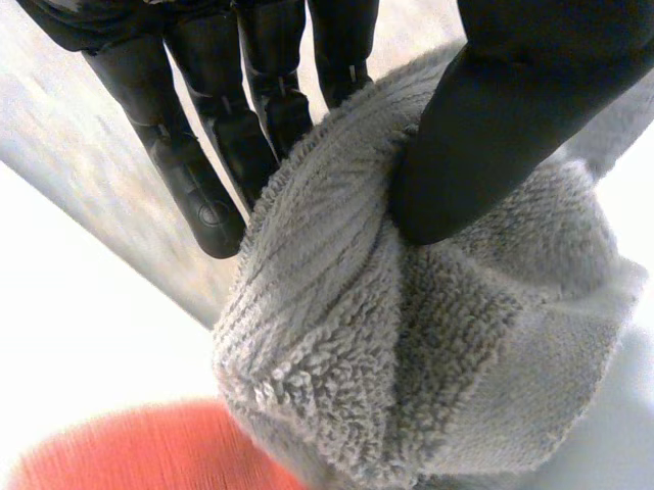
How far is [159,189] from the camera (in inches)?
20.59

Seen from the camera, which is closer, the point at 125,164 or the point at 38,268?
the point at 38,268

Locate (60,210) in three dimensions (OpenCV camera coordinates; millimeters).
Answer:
(-352, -50, 524)

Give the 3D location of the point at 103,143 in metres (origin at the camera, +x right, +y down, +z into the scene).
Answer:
(-0.291, -0.137, 0.517)

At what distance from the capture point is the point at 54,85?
0.511 m

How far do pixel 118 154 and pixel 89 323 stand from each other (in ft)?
0.753

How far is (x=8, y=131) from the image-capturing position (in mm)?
518

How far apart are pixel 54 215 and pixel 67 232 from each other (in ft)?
0.104

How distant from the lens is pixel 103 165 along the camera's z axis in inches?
20.47

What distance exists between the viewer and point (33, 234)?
1.532ft

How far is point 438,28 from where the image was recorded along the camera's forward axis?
50.0cm

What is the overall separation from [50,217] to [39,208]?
1.8cm

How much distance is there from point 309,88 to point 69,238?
354 millimetres

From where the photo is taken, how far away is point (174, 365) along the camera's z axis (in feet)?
1.390

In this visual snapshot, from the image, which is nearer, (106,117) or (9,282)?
(9,282)

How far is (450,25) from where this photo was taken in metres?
0.499

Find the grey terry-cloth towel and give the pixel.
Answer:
(429, 357)

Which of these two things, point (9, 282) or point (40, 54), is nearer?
point (9, 282)
